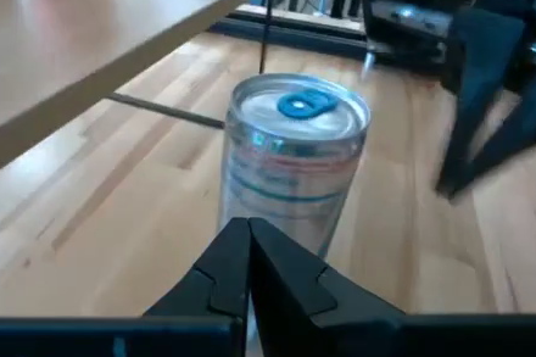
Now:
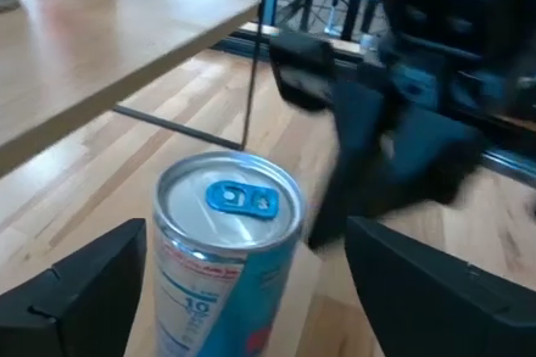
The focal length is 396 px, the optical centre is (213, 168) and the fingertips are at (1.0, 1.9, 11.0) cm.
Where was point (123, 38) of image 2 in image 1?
[124, 9]
